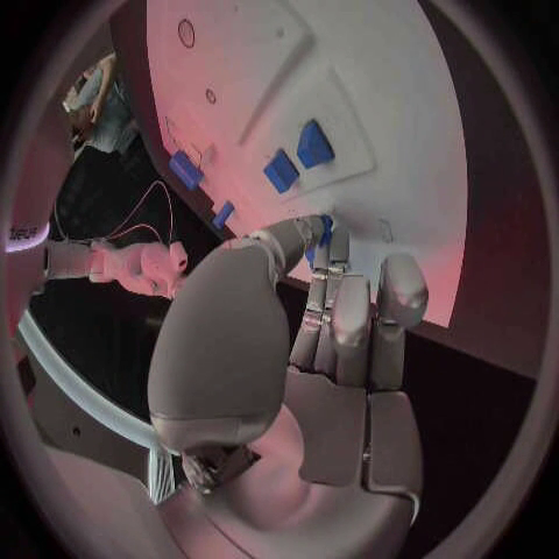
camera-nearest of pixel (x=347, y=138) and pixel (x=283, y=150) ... pixel (x=347, y=138)
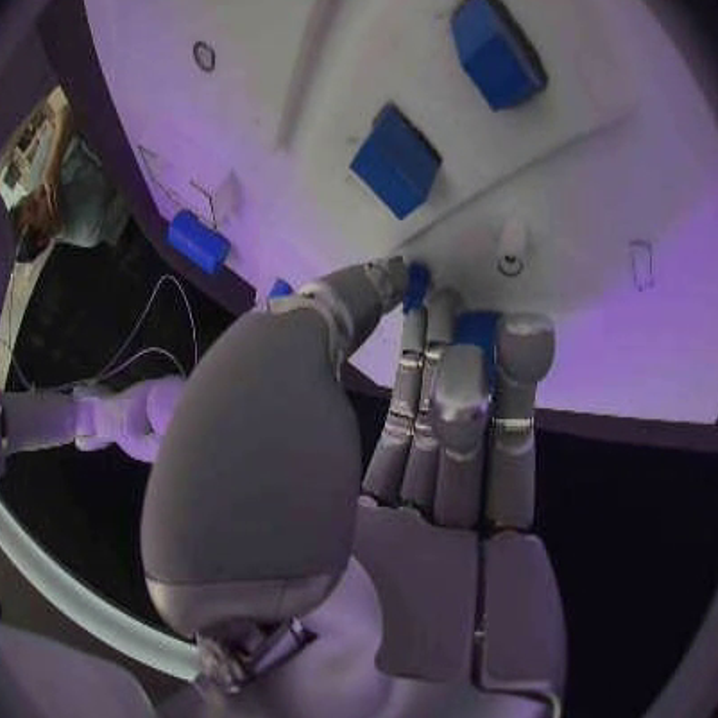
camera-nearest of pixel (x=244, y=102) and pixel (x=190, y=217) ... pixel (x=244, y=102)
